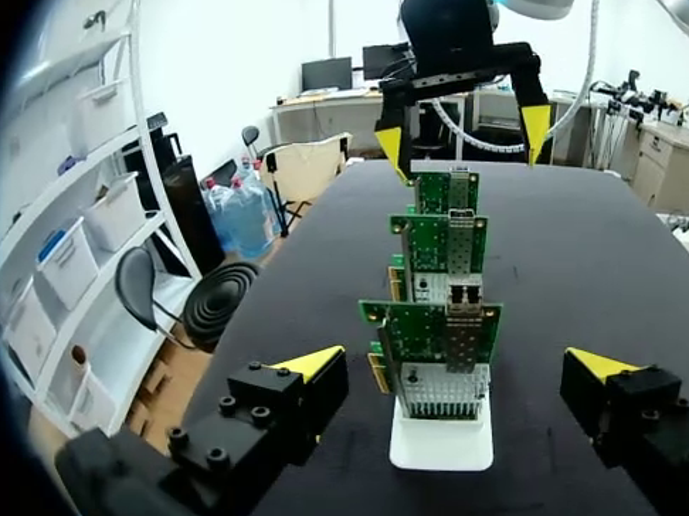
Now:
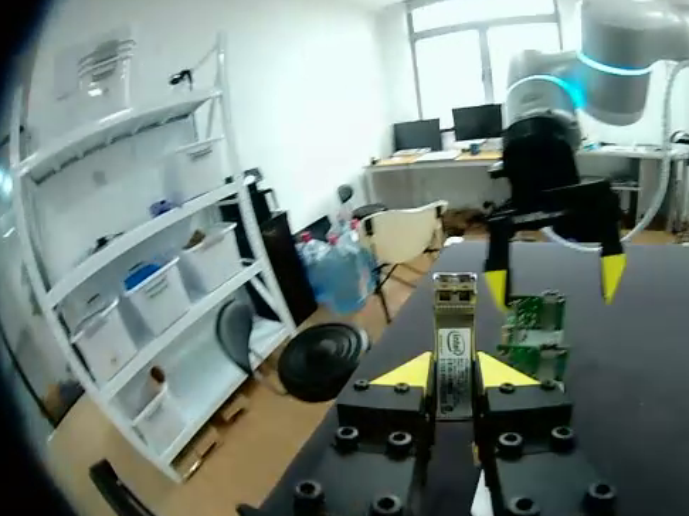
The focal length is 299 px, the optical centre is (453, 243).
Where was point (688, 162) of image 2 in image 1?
[606, 111]
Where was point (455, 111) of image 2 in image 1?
[366, 49]
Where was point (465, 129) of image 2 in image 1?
[375, 69]
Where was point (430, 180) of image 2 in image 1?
[337, 120]
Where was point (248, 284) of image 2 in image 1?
[154, 237]
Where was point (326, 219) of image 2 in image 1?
[232, 163]
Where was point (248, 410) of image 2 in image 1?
[170, 377]
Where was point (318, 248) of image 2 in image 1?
[222, 193]
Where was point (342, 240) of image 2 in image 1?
[246, 182]
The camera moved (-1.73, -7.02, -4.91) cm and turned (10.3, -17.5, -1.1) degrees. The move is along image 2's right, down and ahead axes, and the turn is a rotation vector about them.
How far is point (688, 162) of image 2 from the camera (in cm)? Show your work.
Same point in image 1: (606, 111)
Lens distortion: too large to triangulate
Estimated depth ≈ 186.5 cm
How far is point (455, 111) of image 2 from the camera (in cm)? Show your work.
Same point in image 1: (366, 49)
Lens distortion: too large to triangulate
Estimated depth ≈ 270.9 cm
